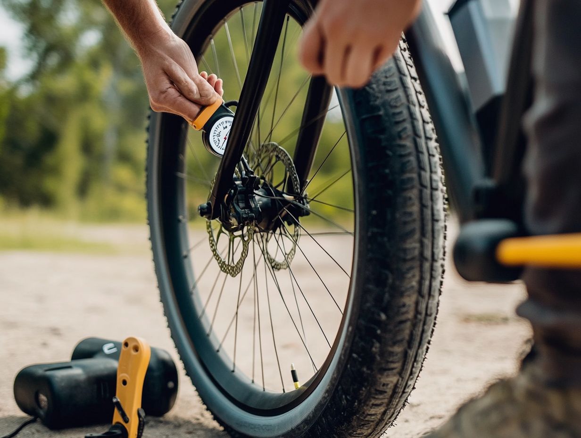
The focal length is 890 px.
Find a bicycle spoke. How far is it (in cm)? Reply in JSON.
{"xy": [272, 325], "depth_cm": 130.7}
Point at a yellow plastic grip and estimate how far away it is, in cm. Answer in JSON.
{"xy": [131, 382], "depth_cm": 112.7}
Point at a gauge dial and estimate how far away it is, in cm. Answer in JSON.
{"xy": [218, 135], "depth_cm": 116.2}
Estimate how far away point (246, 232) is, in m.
1.179
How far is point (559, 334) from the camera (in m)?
0.679
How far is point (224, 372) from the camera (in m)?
1.240
